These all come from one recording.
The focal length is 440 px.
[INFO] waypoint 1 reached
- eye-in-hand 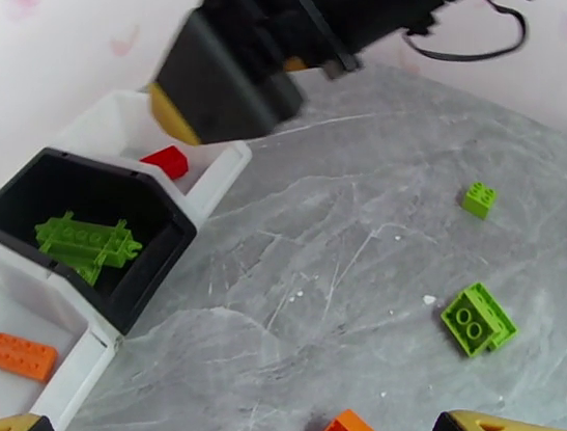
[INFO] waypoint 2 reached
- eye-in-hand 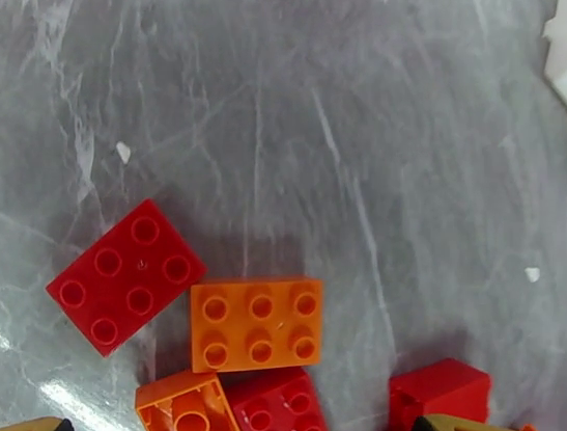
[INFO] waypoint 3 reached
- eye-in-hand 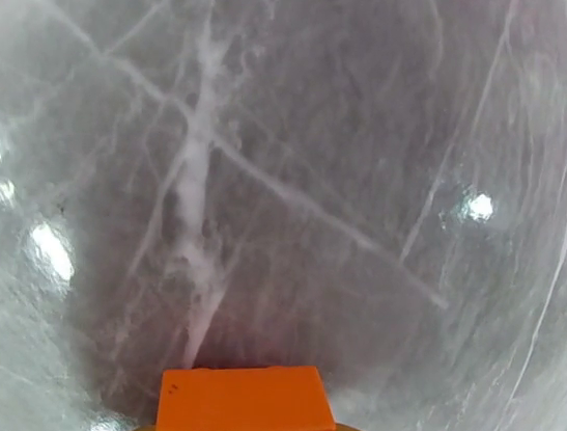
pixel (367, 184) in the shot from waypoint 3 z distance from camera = 8.5 centimeters.
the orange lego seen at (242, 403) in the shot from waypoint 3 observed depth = 7.3 centimeters.
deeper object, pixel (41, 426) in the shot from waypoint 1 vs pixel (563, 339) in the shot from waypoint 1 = Pixel (563, 339) in the shot from waypoint 1.
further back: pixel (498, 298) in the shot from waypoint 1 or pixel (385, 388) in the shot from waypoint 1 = Pixel (498, 298) in the shot from waypoint 1.
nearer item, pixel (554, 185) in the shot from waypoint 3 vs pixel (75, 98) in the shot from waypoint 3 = Pixel (75, 98) in the shot from waypoint 3.
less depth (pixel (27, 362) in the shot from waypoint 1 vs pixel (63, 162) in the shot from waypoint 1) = Pixel (27, 362) in the shot from waypoint 1.
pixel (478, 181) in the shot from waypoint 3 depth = 9.1 centimeters.
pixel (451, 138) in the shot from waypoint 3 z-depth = 8.6 centimeters.
